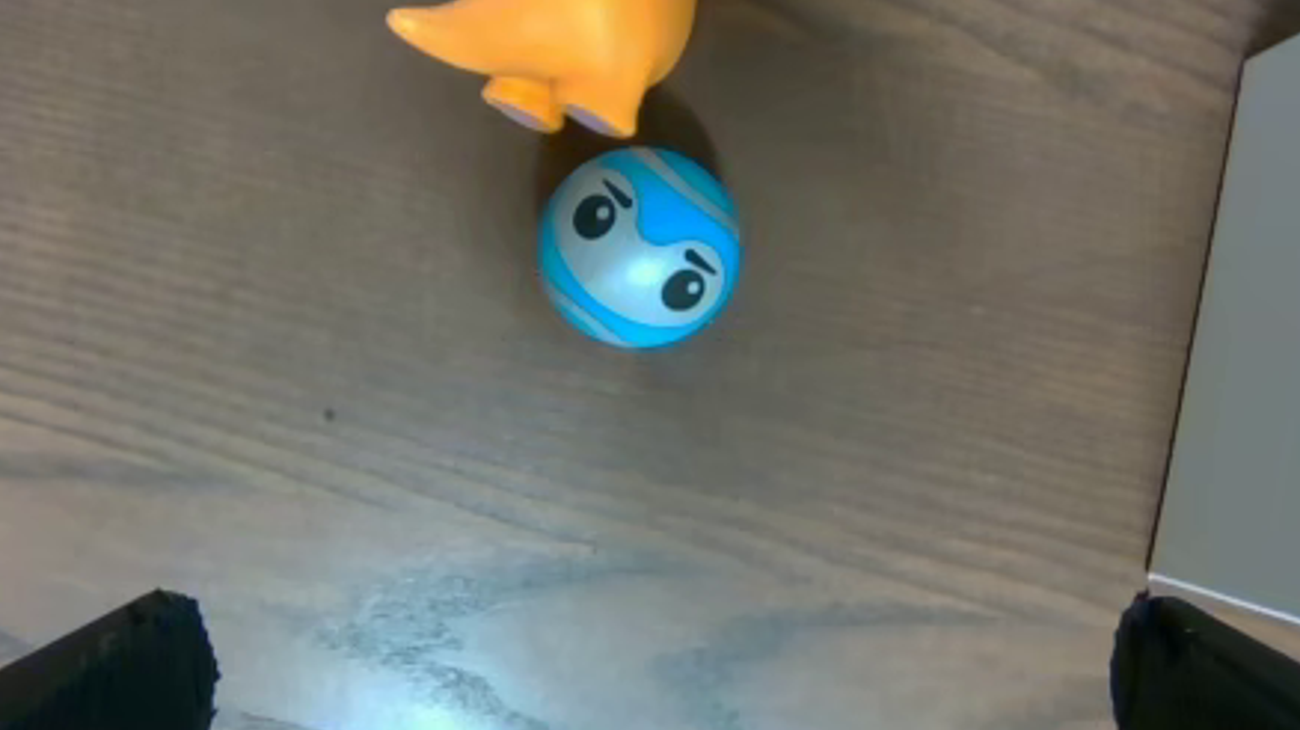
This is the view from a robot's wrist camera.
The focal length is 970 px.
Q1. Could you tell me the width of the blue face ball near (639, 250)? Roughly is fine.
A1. 5 cm

